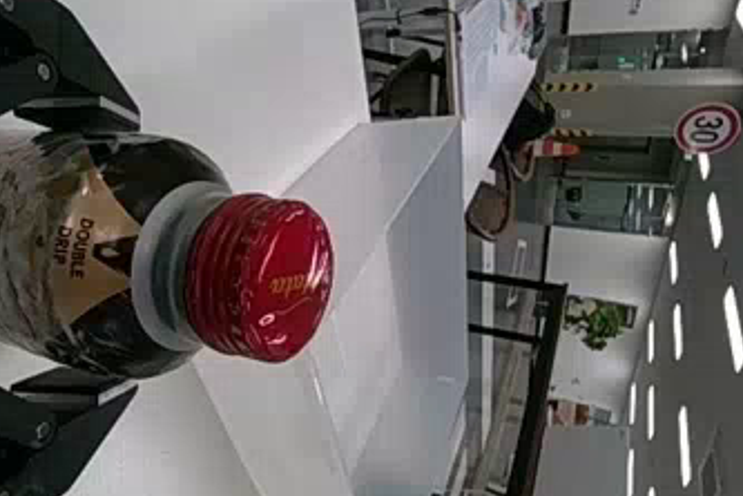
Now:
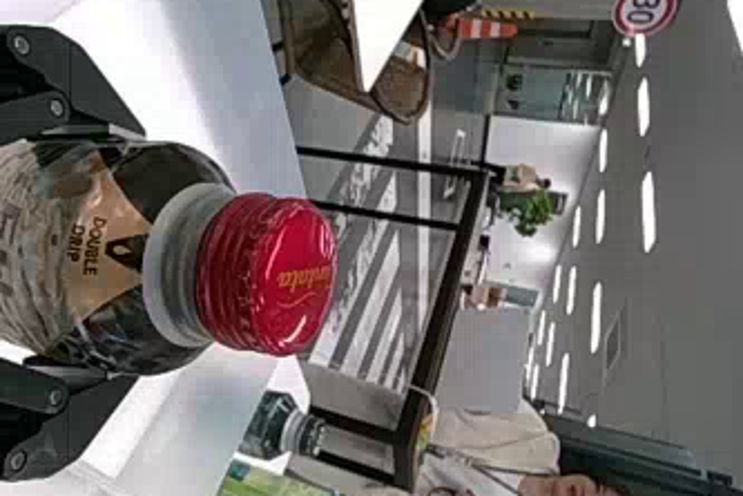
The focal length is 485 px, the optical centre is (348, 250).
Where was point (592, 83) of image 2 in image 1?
[654, 196]
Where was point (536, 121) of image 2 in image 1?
[598, 232]
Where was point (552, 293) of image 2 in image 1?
[628, 415]
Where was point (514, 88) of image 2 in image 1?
[573, 199]
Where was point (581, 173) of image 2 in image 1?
[651, 285]
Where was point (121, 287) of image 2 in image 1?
moved
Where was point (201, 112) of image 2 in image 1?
[390, 248]
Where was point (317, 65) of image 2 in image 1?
hidden
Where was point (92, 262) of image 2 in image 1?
moved
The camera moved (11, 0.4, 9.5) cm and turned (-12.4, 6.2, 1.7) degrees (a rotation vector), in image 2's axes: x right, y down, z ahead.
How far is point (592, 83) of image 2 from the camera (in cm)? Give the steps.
Same point in image 1: (654, 196)
Lens distortion: small
Without the rotation = (654, 196) rotated by (12.4, -6.2, -1.7) degrees = (595, 84)
Shift in x = 595 - 592 = 3 px, too small to triangulate
Depth ~ 783.6 cm
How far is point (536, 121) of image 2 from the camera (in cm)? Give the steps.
Same point in image 1: (598, 232)
Lens distortion: small
Without the rotation = (598, 232) rotated by (12.4, -6.2, -1.7) degrees = (539, 121)
Shift in x = 539 - 536 = 3 px, too small to triangulate
Depth ~ 790.4 cm
